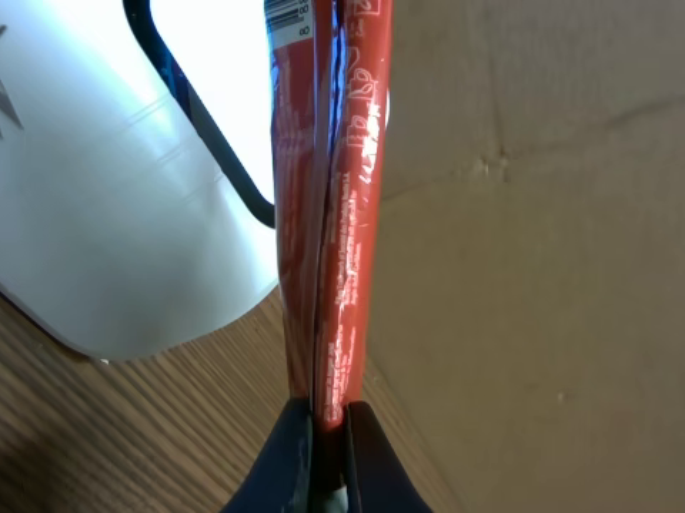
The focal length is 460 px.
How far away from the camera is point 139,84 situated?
0.087 m

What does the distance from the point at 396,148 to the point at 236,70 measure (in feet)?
0.504

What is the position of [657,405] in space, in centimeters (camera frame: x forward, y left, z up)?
(31.6, -21.4, -10.1)

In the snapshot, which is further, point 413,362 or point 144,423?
point 413,362

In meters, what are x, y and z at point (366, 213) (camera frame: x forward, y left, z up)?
(0.083, -0.004, 0.008)

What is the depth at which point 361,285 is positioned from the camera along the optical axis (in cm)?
8.5

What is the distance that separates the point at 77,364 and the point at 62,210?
0.164 feet

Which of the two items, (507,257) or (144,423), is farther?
(507,257)

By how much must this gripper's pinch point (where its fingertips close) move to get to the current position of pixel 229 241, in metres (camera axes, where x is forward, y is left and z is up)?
(0.010, 0.024, 0.038)

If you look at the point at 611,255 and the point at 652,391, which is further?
the point at 652,391

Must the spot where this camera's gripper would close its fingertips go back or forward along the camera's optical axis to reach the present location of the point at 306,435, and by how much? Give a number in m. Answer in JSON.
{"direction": "back", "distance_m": 0.017}

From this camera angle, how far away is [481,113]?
231 mm

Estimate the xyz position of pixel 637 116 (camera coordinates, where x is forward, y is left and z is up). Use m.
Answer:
(0.218, -0.139, 0.066)

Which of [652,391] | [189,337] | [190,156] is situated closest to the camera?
[190,156]

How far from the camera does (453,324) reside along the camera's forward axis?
0.309m

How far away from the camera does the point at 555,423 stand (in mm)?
344

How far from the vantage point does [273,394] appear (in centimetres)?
19.8

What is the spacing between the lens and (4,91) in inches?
3.24

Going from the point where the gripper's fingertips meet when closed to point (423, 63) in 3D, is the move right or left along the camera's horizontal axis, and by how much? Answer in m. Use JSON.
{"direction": "right", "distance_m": 0.040}

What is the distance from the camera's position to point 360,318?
0.282 ft

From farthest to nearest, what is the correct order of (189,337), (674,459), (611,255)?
1. (674,459)
2. (611,255)
3. (189,337)

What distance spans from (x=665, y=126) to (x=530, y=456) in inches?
10.59

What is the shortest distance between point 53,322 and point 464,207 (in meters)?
0.207

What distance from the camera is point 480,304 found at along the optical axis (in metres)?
0.296

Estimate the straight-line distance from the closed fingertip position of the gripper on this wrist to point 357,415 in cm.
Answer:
1.5

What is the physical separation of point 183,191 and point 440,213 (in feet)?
0.626
